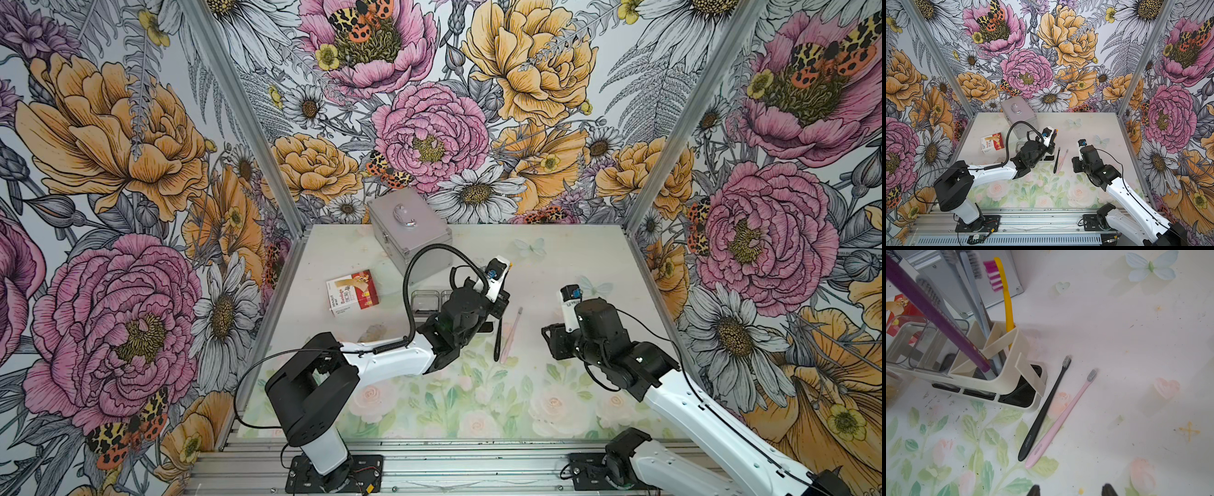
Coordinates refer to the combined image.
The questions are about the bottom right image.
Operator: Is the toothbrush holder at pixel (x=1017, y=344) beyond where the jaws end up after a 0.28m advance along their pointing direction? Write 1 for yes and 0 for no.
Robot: 0
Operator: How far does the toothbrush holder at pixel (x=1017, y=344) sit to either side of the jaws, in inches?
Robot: left 2.7in
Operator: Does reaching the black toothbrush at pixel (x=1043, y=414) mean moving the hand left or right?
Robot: left
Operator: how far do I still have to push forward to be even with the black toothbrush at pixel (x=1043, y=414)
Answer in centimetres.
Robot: 17.7cm
